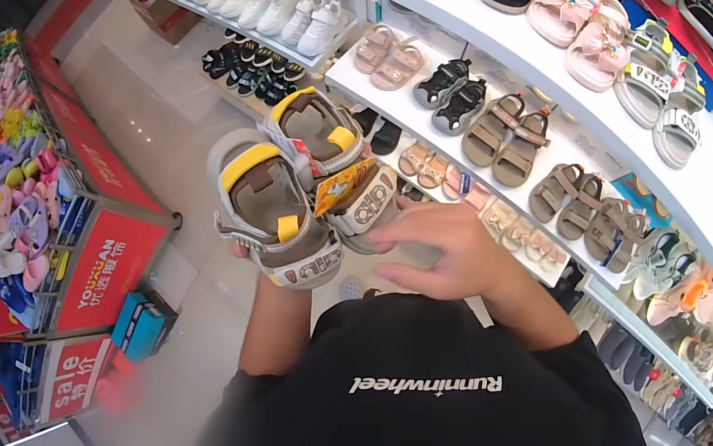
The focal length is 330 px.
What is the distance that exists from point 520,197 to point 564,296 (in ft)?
2.312

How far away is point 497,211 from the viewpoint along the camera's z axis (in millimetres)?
1077

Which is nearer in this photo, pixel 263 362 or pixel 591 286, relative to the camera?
pixel 263 362

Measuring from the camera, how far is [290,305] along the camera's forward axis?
39.7 cm

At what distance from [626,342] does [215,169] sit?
1.685 m

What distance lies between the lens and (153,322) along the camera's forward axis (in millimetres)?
1480

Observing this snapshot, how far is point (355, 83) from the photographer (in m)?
0.795

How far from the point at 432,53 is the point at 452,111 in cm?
22.0

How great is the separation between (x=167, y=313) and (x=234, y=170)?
175.1 centimetres

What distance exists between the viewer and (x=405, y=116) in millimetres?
764

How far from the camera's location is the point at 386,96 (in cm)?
78.1

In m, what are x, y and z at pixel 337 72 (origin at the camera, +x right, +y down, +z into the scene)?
(-0.056, -0.389, 0.802)

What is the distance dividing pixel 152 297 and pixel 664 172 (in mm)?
2042

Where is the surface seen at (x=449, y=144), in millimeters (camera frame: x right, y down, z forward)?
(215, -186, 745)

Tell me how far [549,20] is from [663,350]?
1293 mm

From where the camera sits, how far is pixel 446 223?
0.873 ft

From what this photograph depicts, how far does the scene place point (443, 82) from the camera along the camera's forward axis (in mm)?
719

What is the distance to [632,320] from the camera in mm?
829

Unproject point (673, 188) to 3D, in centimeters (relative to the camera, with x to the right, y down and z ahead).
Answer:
(43.9, -5.1, 30.3)
